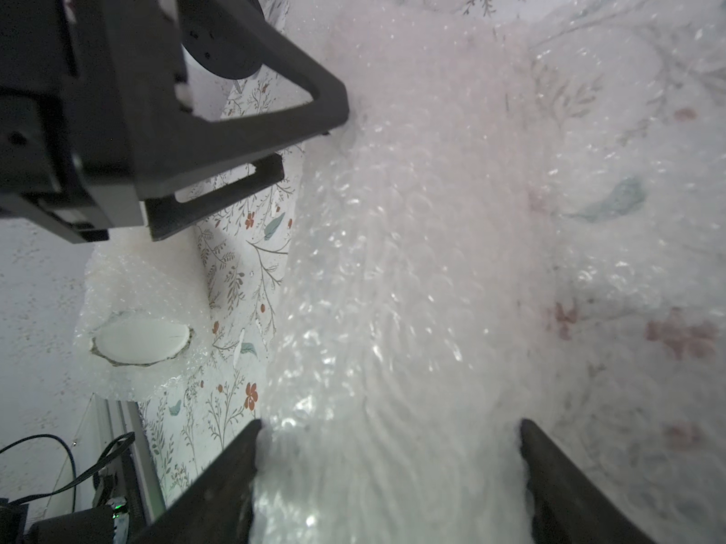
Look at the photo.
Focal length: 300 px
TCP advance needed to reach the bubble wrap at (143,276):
0.17 meters
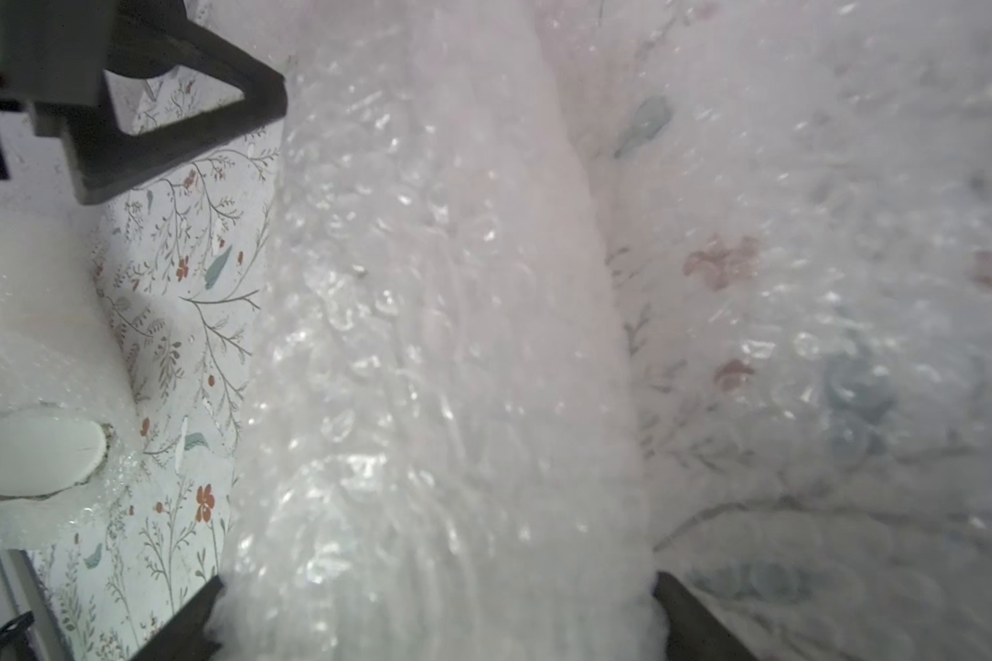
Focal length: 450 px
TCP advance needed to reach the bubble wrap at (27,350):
0.17 meters
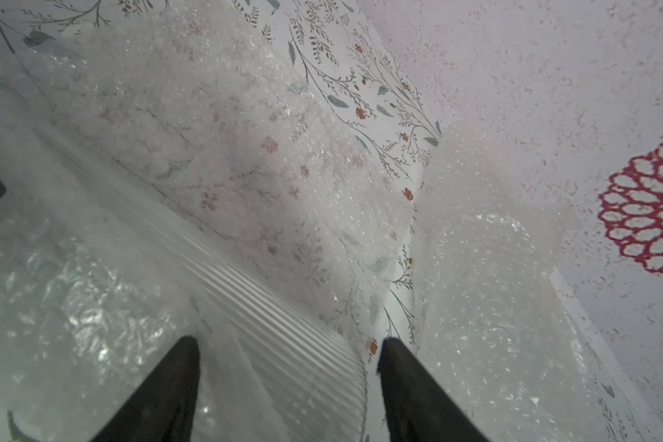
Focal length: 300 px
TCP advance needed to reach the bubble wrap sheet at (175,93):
0.19 meters
